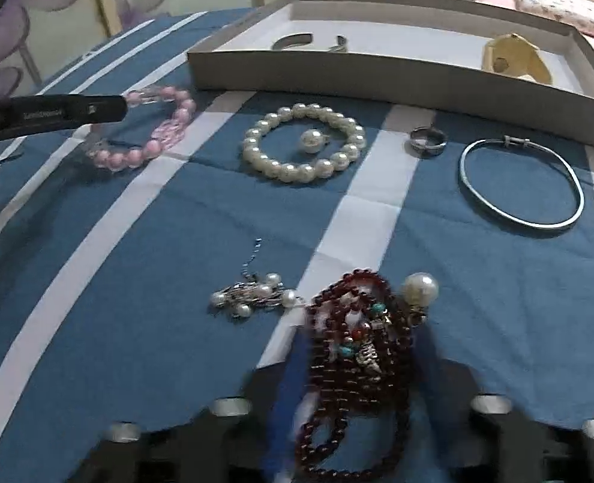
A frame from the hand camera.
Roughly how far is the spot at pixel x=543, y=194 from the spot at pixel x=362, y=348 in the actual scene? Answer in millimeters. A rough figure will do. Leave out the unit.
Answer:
123
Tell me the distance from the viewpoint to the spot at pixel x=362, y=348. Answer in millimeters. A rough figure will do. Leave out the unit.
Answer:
121
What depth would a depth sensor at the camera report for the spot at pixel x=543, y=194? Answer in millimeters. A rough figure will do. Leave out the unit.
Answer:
156
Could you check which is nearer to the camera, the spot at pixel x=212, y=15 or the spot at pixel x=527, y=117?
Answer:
spot at pixel x=527, y=117
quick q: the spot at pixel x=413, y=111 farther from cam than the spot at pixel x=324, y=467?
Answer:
Yes.
